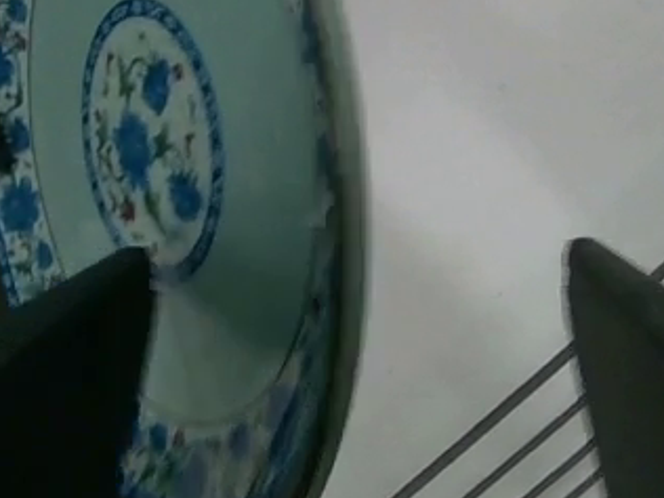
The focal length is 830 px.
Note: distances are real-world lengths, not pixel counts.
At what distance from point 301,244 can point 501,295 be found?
0.302 m

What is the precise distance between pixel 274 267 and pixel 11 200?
101mm

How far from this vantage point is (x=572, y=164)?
41.1cm

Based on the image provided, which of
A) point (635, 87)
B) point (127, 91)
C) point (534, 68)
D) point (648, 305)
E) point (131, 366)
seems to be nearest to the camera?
point (648, 305)

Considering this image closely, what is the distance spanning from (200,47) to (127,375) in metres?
0.054

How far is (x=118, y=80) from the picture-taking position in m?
0.161

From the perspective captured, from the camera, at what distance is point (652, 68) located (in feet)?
1.328

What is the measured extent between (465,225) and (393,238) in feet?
0.134

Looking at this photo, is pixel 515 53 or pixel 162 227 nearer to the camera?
pixel 162 227

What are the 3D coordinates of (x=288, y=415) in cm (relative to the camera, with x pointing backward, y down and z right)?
(-12.5, 2.4, -0.6)

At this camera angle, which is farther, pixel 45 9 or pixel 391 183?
pixel 391 183

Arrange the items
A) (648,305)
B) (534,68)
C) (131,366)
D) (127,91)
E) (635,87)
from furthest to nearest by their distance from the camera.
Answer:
(534,68)
(635,87)
(127,91)
(131,366)
(648,305)

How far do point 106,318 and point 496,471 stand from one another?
0.295m

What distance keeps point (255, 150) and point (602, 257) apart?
5.7 centimetres

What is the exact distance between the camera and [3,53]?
0.628 ft

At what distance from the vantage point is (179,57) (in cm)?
14.2

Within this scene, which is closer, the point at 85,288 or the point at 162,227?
the point at 85,288

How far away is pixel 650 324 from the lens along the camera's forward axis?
10.0 cm

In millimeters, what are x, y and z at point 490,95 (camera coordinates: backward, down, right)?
(-446, -84, 87)

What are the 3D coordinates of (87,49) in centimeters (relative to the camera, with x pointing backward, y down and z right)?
(-16.8, -4.0, -4.9)

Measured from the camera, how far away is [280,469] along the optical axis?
12.6cm

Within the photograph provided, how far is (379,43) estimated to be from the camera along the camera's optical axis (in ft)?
1.621

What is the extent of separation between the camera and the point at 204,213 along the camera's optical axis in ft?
0.476
